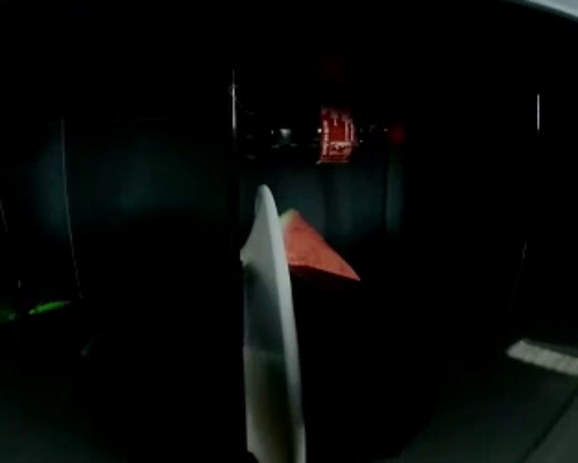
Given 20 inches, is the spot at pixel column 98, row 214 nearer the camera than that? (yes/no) Yes
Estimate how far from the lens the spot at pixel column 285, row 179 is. 14.3 inches
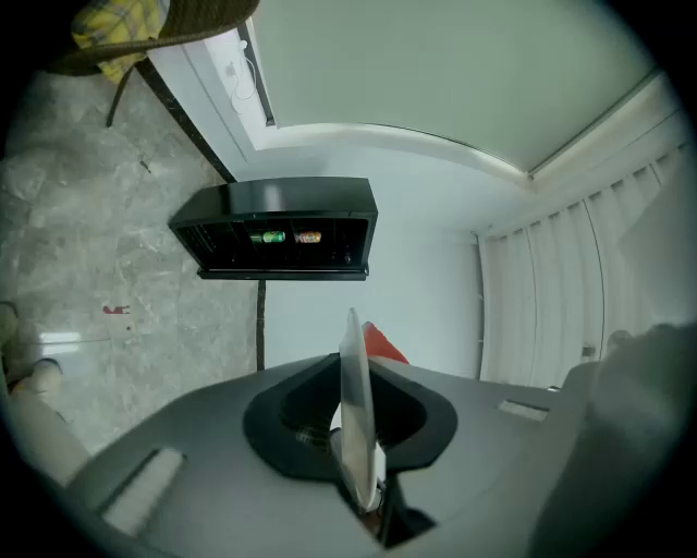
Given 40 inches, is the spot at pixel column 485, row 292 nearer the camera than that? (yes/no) No
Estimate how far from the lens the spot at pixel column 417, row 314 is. 65.9 inches
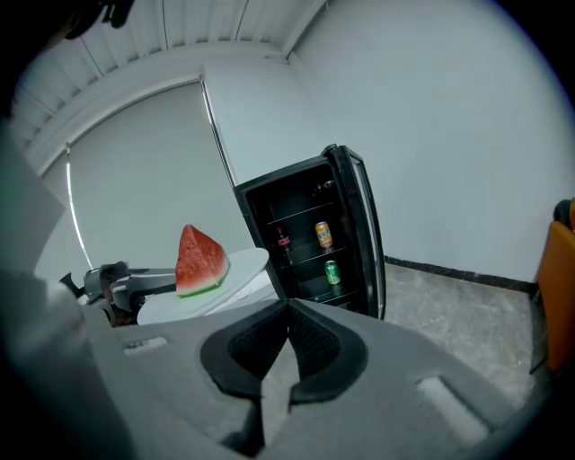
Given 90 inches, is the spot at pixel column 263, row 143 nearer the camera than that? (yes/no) Yes
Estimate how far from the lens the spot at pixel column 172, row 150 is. 32.7 inches
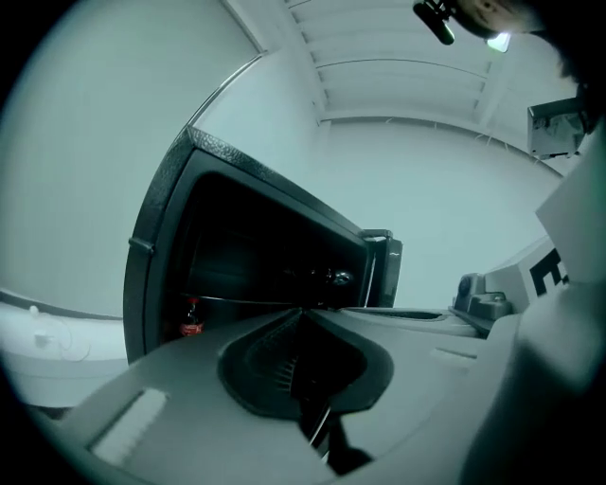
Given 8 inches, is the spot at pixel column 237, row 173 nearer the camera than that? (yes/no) Yes
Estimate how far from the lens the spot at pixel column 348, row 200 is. 45.8 inches
